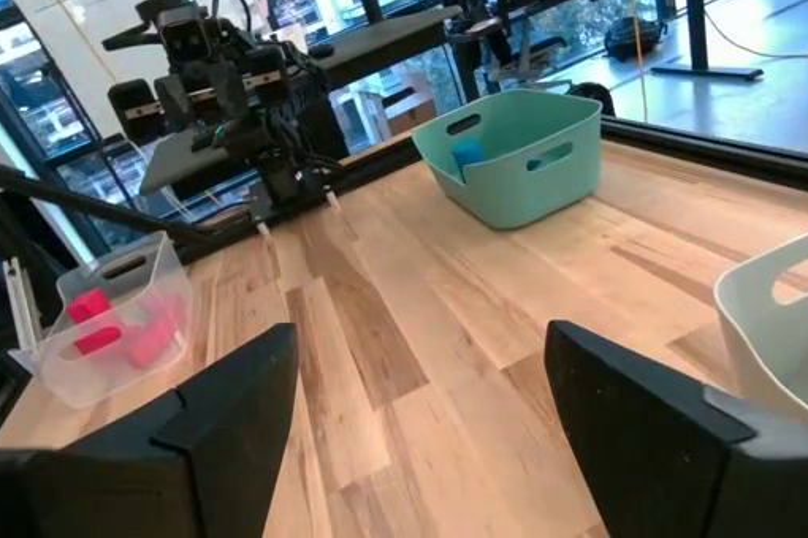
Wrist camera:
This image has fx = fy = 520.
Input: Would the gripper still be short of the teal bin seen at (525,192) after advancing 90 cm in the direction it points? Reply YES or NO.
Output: NO
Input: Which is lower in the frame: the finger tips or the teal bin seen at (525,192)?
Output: the finger tips
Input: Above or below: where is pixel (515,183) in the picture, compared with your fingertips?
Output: above
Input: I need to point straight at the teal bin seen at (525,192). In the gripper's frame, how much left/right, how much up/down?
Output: right 12.1 cm; down 5.6 cm
